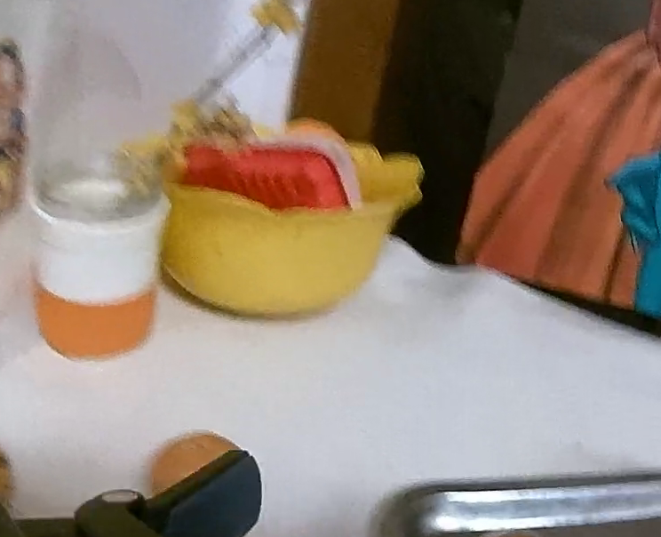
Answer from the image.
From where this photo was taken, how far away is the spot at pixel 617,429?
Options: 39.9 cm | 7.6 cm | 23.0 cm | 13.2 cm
39.9 cm
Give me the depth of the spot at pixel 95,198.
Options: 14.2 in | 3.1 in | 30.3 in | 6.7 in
14.2 in
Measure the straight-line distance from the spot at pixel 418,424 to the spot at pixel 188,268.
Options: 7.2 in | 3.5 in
7.2 in
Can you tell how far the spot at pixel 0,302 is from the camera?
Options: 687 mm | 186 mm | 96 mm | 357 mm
357 mm
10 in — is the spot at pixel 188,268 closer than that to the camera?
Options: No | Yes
No
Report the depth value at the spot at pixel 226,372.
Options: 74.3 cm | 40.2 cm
40.2 cm
